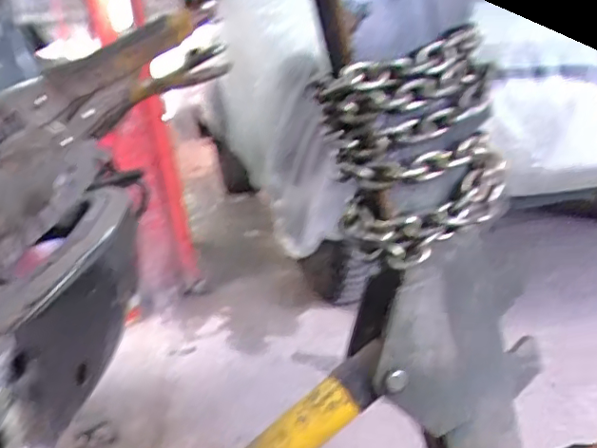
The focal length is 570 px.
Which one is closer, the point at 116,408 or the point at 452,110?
the point at 452,110

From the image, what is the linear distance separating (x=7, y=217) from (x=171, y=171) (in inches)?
69.51

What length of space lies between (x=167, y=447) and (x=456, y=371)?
36.85 inches

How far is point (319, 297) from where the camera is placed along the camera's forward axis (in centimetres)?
212.2

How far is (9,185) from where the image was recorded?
1.578 ft

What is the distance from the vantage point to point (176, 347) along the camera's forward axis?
187.8 cm

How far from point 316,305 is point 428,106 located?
1581 mm

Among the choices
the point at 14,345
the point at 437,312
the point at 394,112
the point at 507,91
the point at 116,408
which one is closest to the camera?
the point at 14,345

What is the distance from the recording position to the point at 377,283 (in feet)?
2.164

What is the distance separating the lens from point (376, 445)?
1210 mm

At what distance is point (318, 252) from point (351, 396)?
1.313 m

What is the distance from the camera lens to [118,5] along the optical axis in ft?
6.741

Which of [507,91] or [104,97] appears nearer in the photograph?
[104,97]

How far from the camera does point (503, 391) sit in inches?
28.56

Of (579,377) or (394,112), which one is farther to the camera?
(579,377)

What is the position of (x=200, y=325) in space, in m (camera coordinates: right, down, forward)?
(-0.351, 0.361, 2.043)

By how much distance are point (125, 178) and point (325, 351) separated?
3.148 feet

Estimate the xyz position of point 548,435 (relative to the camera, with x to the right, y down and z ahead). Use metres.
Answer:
(0.585, 0.494, 1.338)

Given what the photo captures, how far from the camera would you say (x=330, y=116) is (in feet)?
2.054

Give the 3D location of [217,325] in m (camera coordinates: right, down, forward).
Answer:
(-0.294, 0.367, 2.077)

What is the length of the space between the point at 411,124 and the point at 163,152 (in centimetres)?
167.9

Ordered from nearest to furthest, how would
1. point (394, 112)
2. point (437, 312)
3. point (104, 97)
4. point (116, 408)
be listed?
1. point (104, 97)
2. point (394, 112)
3. point (437, 312)
4. point (116, 408)

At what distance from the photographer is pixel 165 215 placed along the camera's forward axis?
225.5cm
